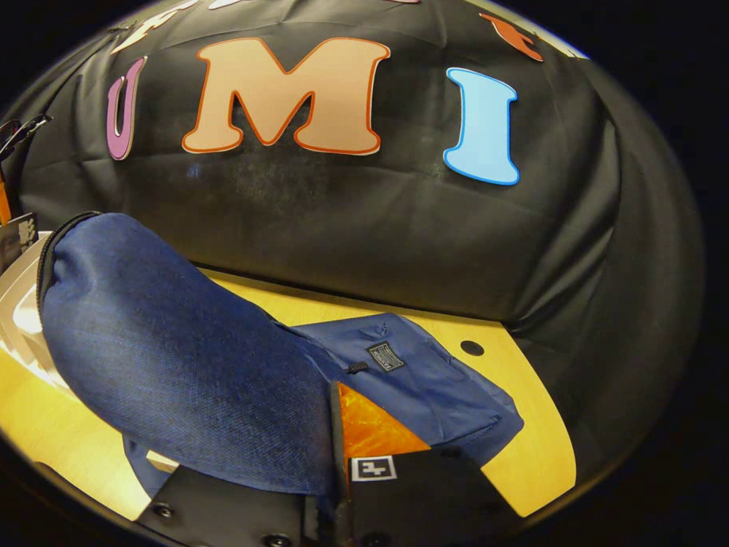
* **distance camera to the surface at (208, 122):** 0.356 metres
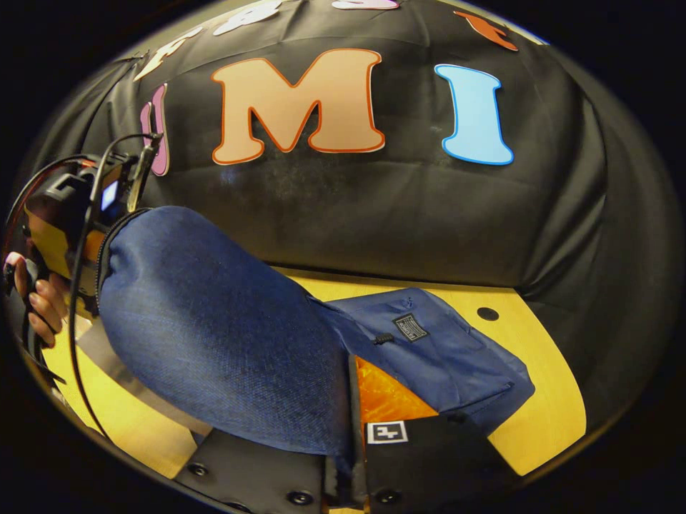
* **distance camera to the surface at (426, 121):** 0.384 metres
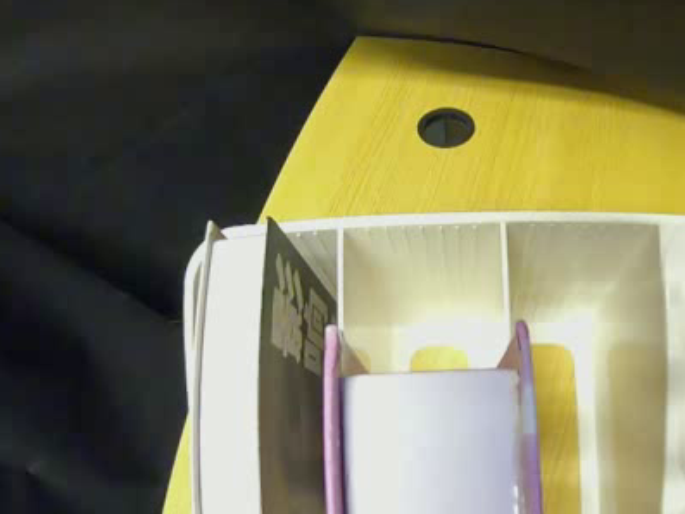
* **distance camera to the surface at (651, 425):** 0.243 metres
